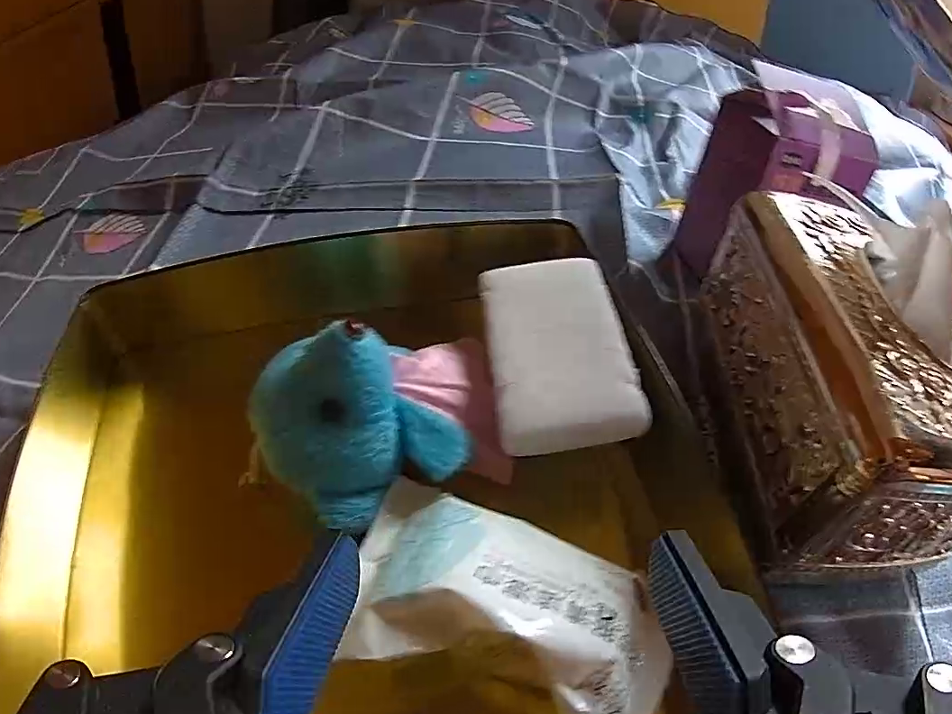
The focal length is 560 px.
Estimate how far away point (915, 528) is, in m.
0.16
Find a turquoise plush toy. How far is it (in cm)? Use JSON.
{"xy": [332, 425], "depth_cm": 20.0}
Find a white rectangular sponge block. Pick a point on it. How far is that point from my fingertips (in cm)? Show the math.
Where the fingertips would meet: pixel (500, 532), depth ≈ 13.1 cm
White rectangular sponge block: pixel (567, 379), depth ≈ 22.5 cm
Ahead = object depth - fingertip depth = 22.5 - 13.1 = 9.4 cm
Right of the fingertips ≈ 2.7 cm
Down from the fingertips ≈ -3.8 cm
Distance = √(ahead² + right² + down²) = √(9.4² + 2.7² + (-3.8)²) = 10.5 cm
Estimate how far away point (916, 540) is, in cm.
16.7
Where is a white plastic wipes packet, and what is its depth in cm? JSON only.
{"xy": [452, 571], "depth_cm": 16.4}
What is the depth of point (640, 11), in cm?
76.2
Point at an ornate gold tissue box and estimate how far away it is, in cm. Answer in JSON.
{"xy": [863, 453], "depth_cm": 15.1}
